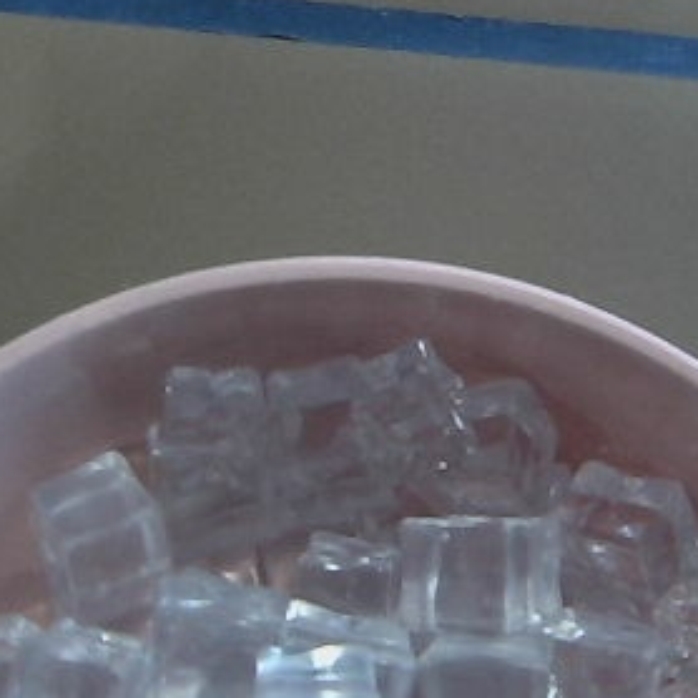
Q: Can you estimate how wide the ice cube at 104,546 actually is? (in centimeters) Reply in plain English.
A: Something like 2.4 centimeters.
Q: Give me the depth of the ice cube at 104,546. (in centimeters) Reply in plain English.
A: The ice cube at 104,546 sits about 22.5 centimeters away.
